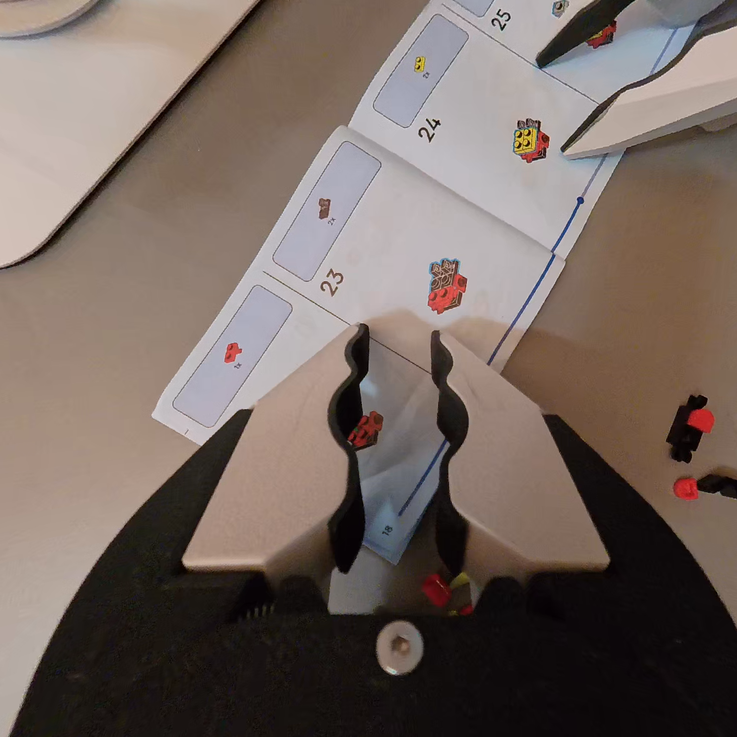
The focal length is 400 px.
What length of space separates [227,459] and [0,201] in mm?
149

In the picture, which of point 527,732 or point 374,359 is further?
point 374,359

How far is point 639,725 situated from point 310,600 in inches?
1.67

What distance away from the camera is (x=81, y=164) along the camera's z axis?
0.161 m

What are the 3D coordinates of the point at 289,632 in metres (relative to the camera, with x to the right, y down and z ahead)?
(-0.010, 0.034, 0.052)

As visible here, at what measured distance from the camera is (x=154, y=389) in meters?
0.154

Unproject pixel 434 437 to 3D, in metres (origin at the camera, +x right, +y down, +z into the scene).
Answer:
(0.026, 0.027, 0.150)

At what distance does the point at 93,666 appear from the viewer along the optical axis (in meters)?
0.055

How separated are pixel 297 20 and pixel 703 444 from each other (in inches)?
9.42

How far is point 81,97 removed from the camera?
16.4 cm

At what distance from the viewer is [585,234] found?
0.520 ft

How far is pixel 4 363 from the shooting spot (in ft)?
0.511

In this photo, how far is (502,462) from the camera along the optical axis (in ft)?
0.260

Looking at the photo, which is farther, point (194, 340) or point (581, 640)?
point (194, 340)

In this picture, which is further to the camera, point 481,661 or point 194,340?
point 194,340

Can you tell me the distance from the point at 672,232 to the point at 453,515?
16.5 centimetres

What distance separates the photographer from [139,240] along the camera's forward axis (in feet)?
0.528

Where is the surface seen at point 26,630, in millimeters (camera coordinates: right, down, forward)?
(-113, 88, 144)

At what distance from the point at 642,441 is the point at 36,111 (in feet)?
0.859

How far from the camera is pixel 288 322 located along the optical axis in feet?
0.503

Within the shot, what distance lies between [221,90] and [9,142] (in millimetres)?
78
